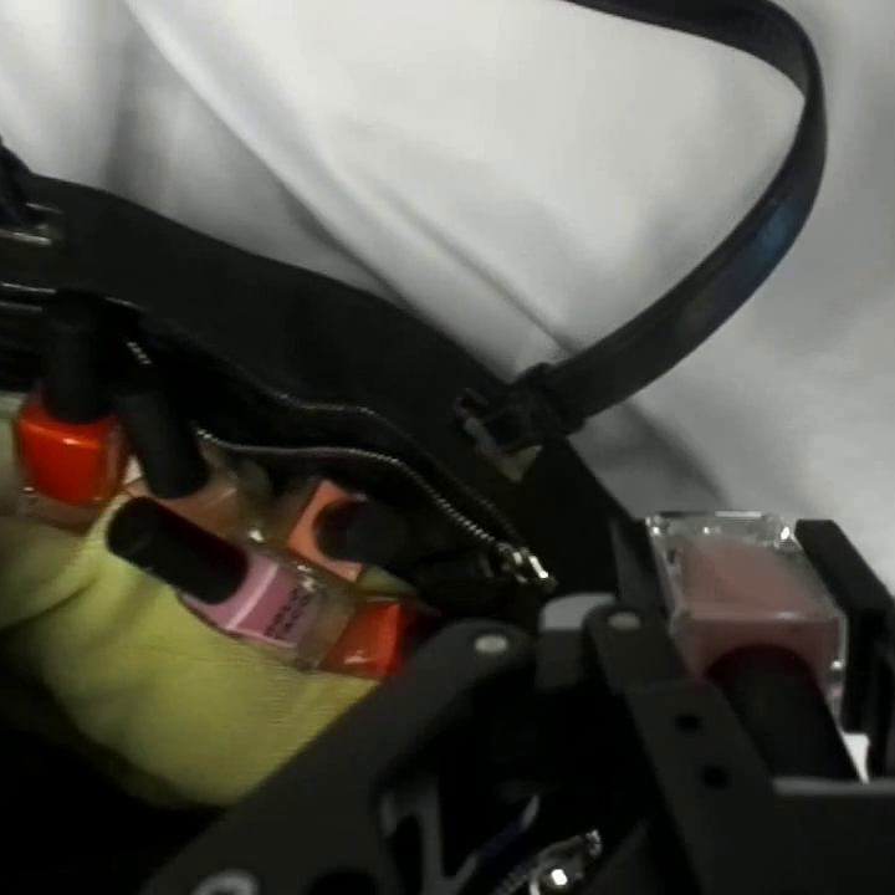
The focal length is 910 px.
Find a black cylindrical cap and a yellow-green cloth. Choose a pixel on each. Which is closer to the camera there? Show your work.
Black cylindrical cap: pixel (193, 561), depth: about 24.3 cm
Yellow-green cloth: pixel (188, 710), depth: about 28.7 cm
Comparison: 24.3 < 28.7
Closer: black cylindrical cap
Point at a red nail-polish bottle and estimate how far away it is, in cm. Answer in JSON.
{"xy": [72, 455], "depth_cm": 25.9}
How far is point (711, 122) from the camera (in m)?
0.25
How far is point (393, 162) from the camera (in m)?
0.27
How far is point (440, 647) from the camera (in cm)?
11.9
